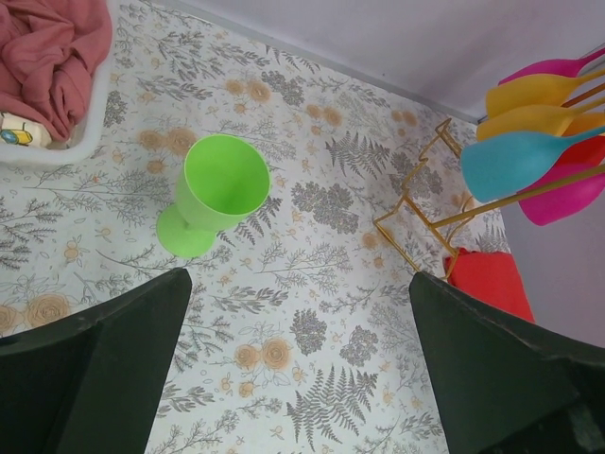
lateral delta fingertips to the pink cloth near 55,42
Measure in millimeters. left: 237 millimeters
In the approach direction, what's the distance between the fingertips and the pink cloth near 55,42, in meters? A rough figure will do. 0.28 meters
